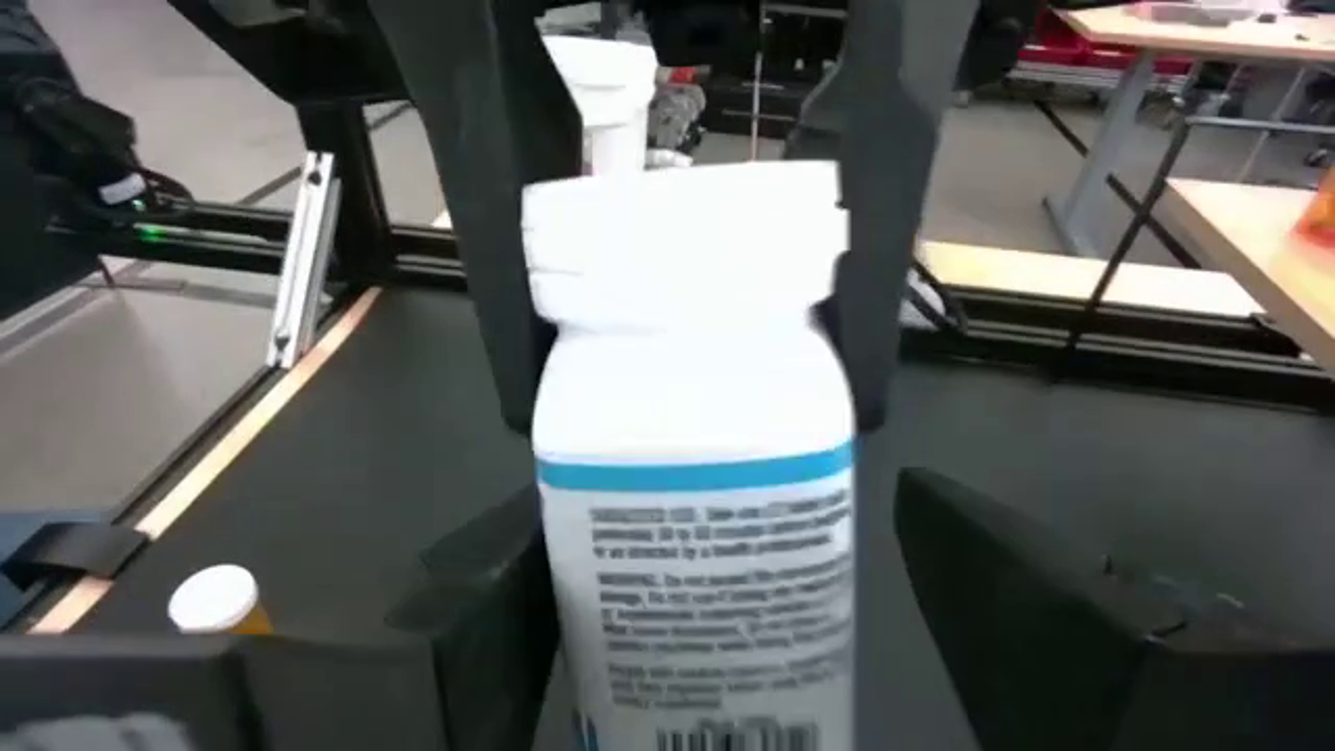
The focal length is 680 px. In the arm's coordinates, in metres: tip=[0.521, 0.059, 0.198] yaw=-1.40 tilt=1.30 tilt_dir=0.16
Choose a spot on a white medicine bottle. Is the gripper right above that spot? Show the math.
White medicine bottle: pixel (699, 480)
Going straight down, the gripper lands at: (736, 492)
Offset right in the picture ≈ -0.008 m
Offset up in the picture ≈ -0.025 m
Picture right, in the arm's axes = (cos(yaw), sin(yaw)) = (cos(-1.40), sin(-1.40)) = (0.170, -0.985)
Picture up, in the arm's axes = (-sin(yaw), cos(yaw)) = (0.985, 0.170)
Move = offset right × picture right + offset up × picture up = -0.008 × (0.170, -0.985) + (-0.025) × (0.985, 0.170) = (-0.026, 0.004) m
New position = tip + move = (0.521, 0.059) + (-0.026, 0.004) = (0.495, 0.063) m
Length of the move = √((-0.026)² + 0.004²) = 0.026 m
Lined up (within 0.02 m)? 0.026 ≥ 0.02, so no
